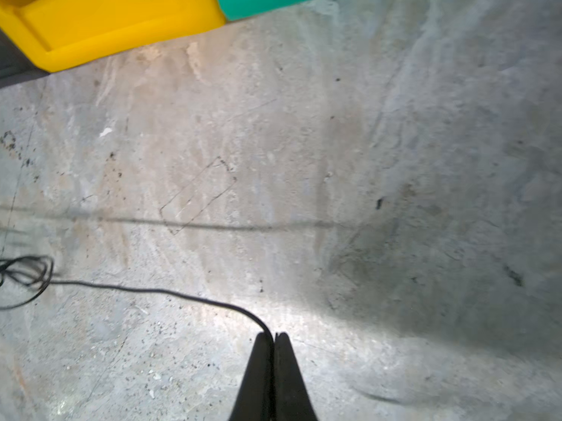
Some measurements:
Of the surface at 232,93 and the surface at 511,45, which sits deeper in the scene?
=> the surface at 232,93
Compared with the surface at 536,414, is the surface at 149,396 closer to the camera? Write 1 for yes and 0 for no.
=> 0
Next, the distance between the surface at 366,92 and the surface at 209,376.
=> approx. 6.9 in
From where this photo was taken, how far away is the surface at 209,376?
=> approx. 6.2 in
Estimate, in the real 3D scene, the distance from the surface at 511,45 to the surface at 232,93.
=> approx. 5.0 in
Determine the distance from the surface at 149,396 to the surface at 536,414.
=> approx. 8.2 in
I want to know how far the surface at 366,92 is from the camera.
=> approx. 4.8 in
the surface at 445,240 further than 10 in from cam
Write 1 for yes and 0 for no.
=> 0
